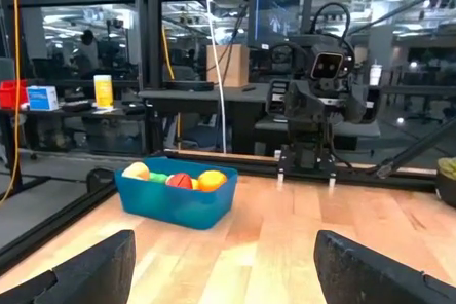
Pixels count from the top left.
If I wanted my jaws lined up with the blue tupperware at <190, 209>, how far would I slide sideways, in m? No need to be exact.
left by 0.02m
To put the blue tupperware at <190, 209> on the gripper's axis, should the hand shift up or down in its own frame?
down
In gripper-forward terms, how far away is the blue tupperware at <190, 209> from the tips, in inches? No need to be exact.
approx. 15in
